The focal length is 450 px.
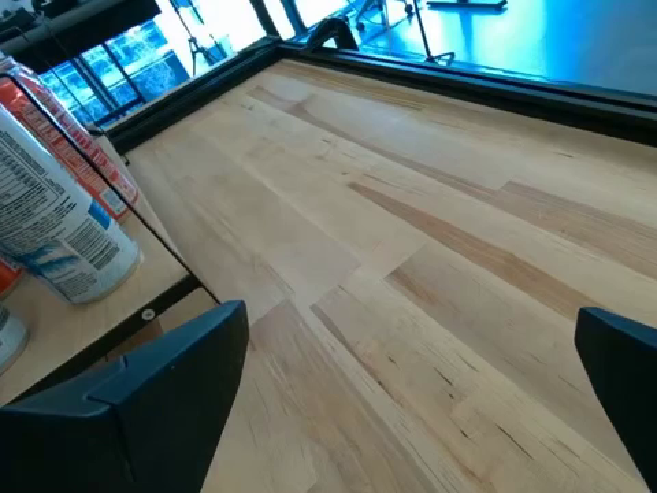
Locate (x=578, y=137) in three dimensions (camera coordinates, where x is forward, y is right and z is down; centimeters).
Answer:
(30.4, 18.1, -7.9)

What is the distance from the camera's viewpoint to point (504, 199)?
0.290 metres

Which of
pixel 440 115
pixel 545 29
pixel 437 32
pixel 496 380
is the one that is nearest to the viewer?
pixel 496 380

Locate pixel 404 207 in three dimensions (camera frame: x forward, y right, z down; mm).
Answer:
(326, 57, -29)

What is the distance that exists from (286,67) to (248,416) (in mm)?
559

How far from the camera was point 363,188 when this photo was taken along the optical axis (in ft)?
1.201

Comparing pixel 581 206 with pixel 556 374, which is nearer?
pixel 556 374

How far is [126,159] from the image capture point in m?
0.649

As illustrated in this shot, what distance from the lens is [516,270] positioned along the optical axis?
0.803 ft

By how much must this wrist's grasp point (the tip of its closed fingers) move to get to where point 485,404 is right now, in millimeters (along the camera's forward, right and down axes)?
(92, 49, 54)

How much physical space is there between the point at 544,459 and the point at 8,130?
0.308 m

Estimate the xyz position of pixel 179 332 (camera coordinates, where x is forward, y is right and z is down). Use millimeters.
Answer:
(90, -28, 17)

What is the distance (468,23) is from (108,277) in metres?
3.090

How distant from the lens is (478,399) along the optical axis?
20.2 cm

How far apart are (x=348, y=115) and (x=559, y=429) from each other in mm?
376

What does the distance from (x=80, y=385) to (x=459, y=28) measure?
324.9 centimetres

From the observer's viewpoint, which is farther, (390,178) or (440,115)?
(440,115)

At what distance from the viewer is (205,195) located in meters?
0.472

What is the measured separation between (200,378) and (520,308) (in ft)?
0.618

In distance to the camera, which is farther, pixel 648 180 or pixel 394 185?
pixel 394 185

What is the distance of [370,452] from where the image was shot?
0.207 m

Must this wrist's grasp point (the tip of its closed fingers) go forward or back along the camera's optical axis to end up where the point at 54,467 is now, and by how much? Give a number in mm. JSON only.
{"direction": "back", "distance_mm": 53}

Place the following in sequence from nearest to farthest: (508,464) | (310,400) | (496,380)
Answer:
(508,464), (496,380), (310,400)

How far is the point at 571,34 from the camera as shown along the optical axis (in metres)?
2.198

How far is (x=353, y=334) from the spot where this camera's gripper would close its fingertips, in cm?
15.7

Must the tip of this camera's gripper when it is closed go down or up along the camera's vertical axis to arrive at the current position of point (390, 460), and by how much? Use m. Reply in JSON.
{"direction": "down", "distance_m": 0.078}

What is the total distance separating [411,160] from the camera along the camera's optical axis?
1.208ft
